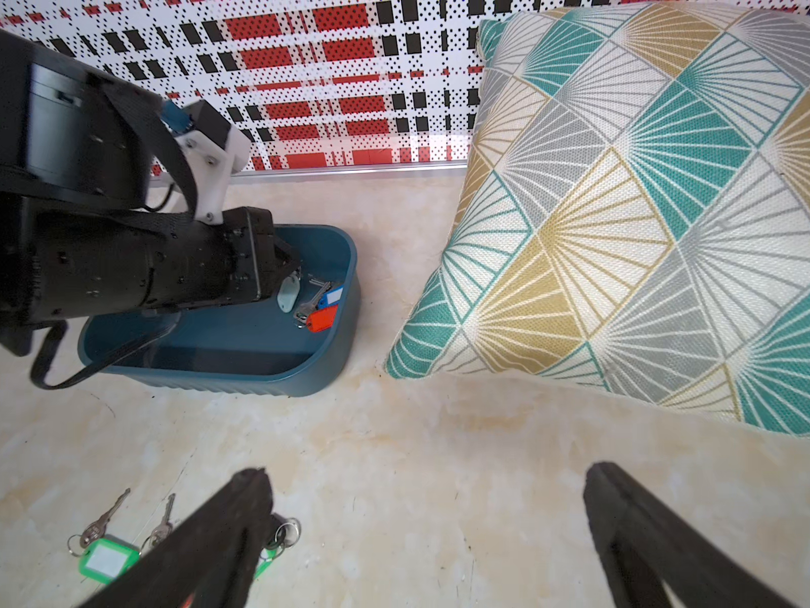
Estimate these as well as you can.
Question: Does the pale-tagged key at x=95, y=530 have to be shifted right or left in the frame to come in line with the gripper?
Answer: right

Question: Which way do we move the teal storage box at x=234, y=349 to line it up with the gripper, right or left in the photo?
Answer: right

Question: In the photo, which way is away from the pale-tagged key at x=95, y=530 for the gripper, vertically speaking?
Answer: up

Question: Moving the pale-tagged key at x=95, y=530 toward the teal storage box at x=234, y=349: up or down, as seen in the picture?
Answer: up

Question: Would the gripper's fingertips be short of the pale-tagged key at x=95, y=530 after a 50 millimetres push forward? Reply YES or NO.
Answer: YES.

